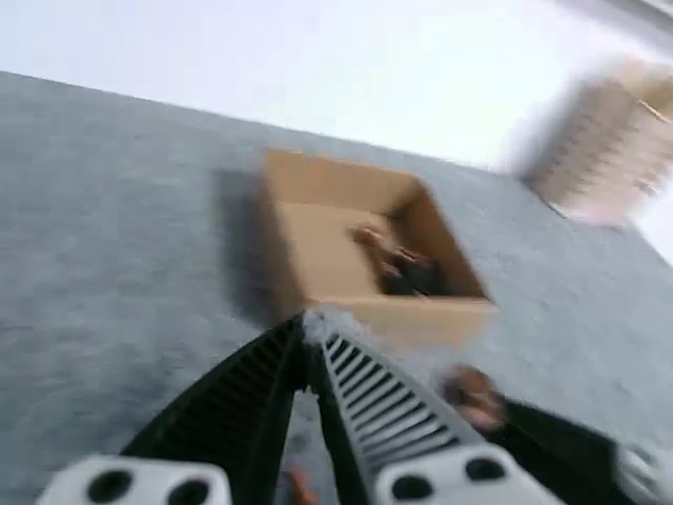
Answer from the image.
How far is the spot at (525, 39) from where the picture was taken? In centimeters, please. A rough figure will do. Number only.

52

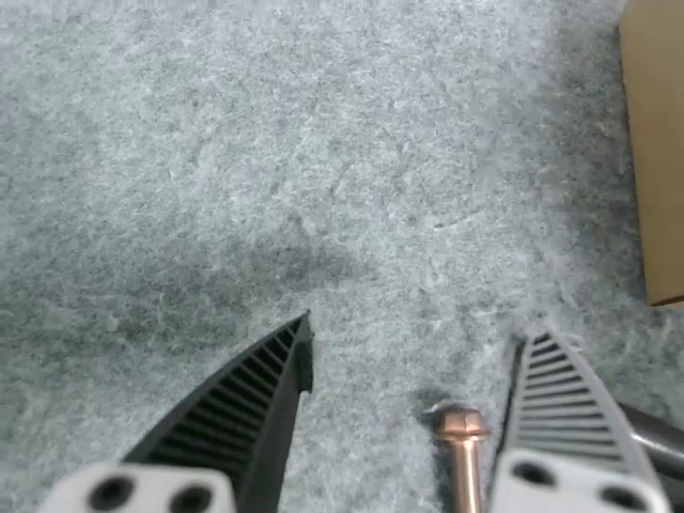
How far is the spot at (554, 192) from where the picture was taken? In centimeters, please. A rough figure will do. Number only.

22

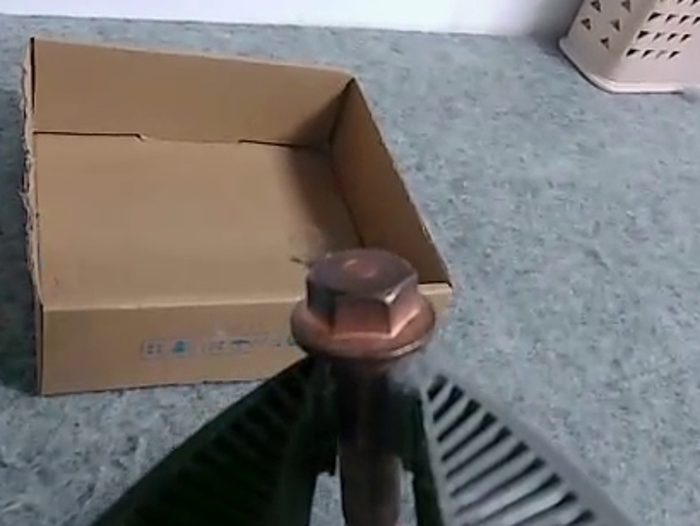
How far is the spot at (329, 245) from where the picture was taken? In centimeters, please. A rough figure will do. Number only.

38

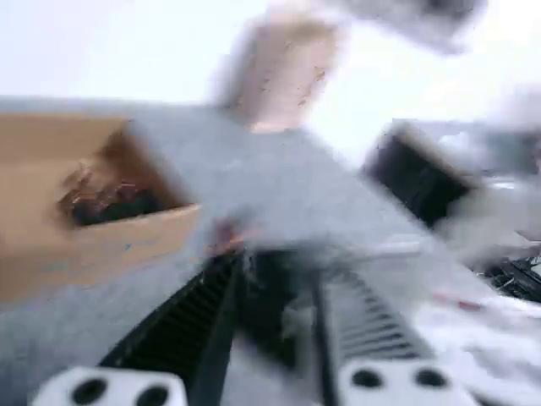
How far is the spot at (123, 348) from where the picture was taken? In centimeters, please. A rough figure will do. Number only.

9

